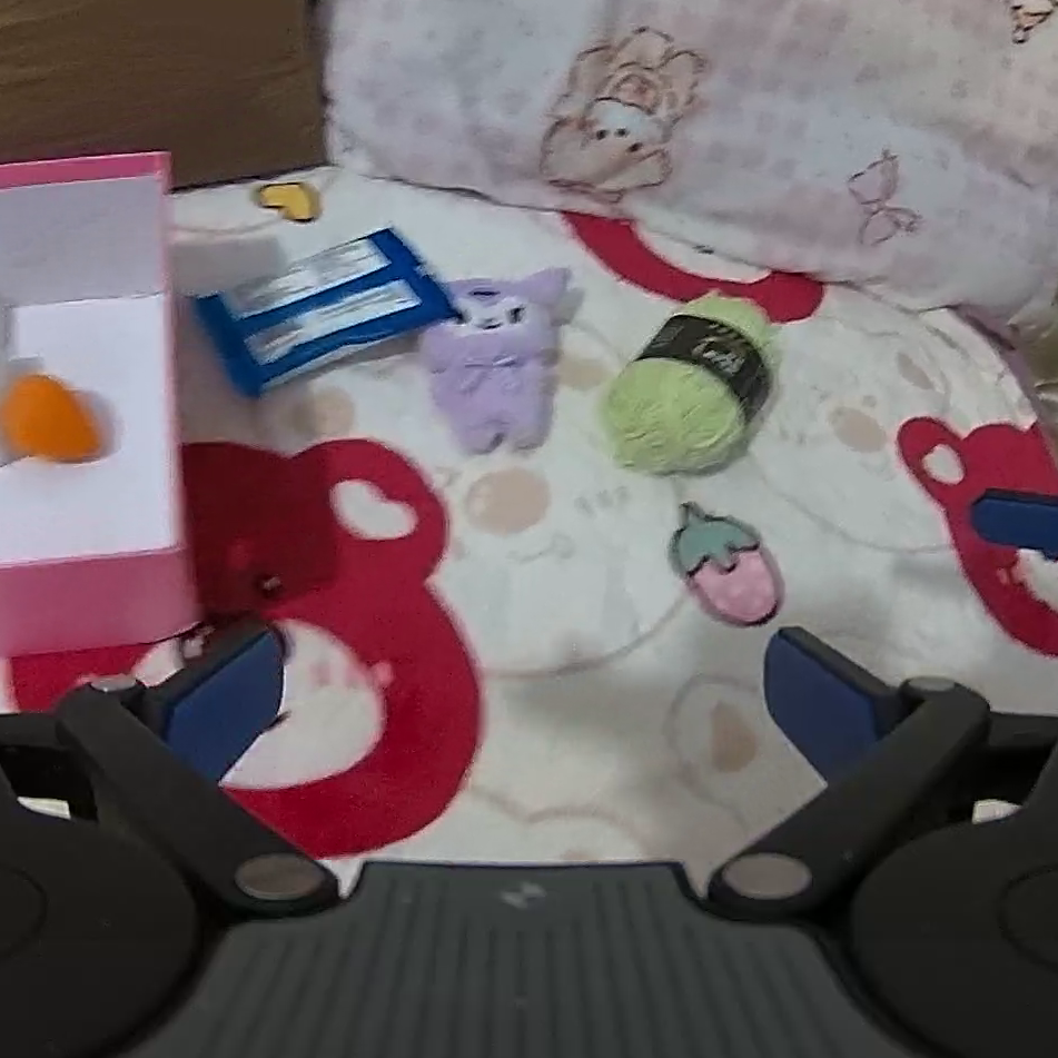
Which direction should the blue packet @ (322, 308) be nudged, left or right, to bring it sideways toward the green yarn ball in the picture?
right
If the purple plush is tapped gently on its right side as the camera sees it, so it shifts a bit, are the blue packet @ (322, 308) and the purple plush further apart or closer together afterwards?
closer together
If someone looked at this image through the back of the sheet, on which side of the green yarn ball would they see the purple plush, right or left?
right
